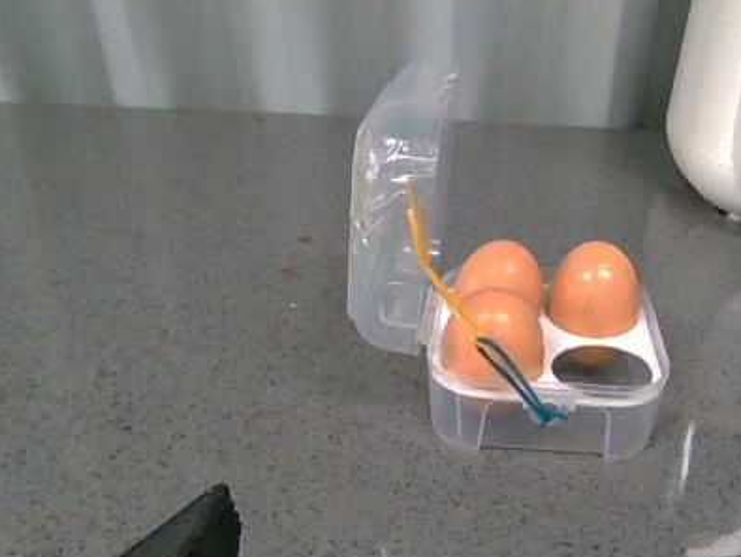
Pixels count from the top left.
viewer distance to the box located at (x=629, y=426) (metres):
0.30
the box located at (x=629, y=426) lateral offset (metres; positive means left):
-0.05
